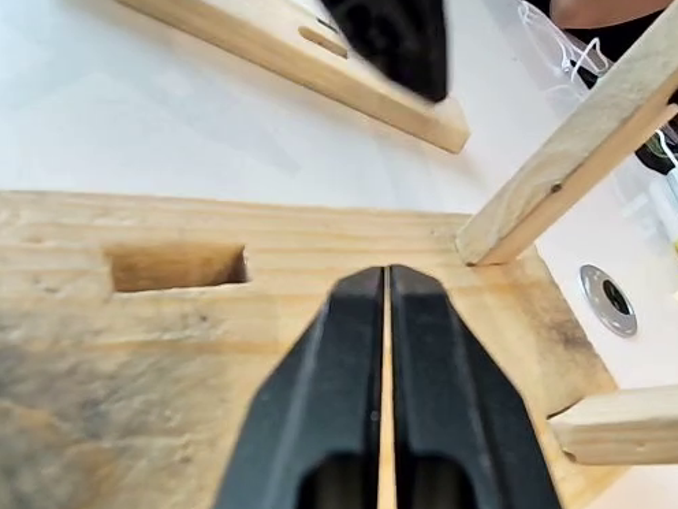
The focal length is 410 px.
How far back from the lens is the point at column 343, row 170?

Roughly 0.224m.

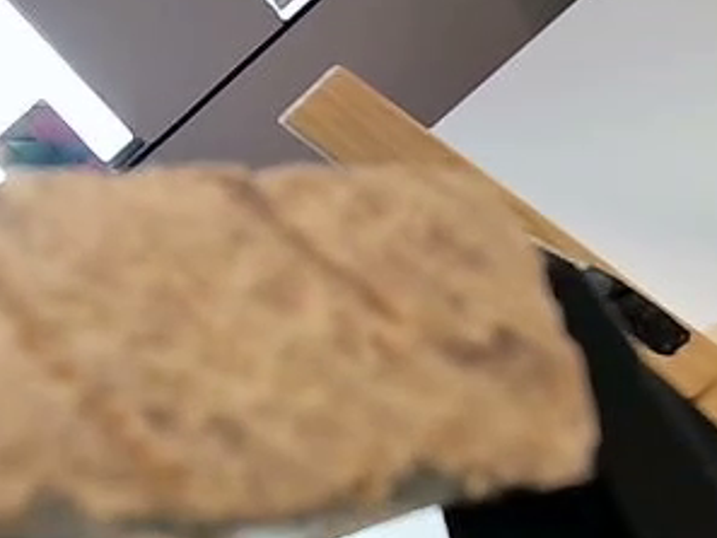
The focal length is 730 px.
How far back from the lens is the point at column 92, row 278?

Roughly 0.060m.

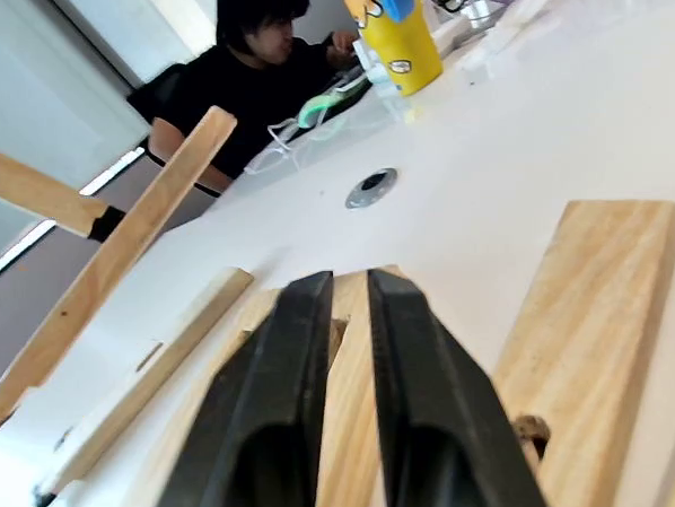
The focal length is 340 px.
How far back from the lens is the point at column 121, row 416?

Roughly 0.283m.

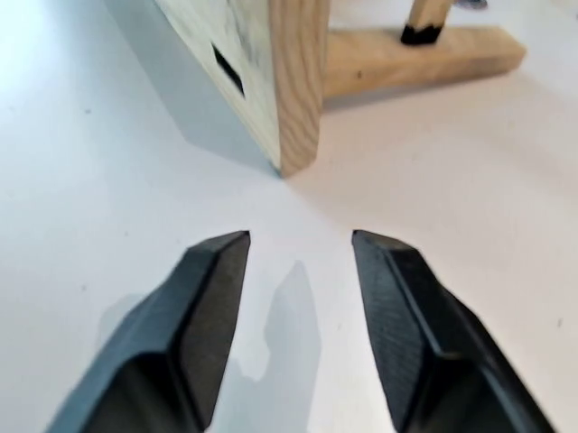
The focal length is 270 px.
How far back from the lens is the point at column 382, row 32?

Roughly 0.196m.

